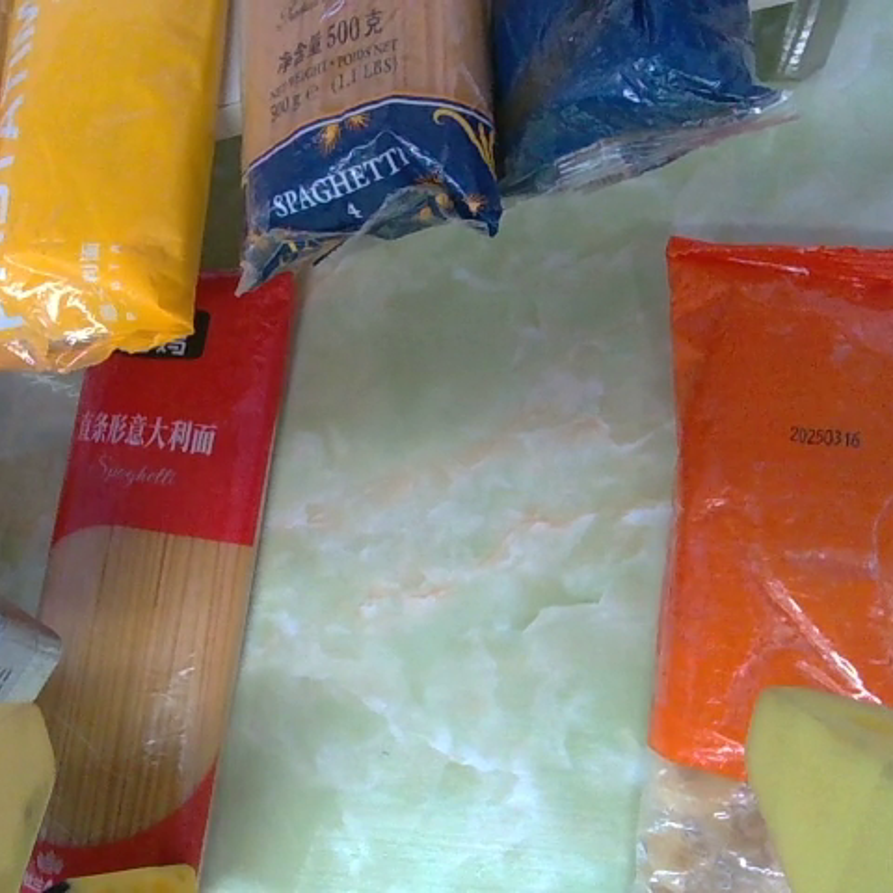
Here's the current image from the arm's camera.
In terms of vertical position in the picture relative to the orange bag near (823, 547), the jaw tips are further down.
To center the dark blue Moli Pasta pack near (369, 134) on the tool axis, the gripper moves 0.2 in left and 2.7 in up.
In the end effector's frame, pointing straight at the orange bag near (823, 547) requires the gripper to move down.
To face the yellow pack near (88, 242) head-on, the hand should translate 3.4 in left and 1.5 in up.
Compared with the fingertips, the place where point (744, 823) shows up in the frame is lower.
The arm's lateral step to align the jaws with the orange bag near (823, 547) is 4.3 in right.
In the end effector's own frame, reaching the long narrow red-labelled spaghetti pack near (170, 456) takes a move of 3.2 in left, 1.7 in down and 6.8 in forward.
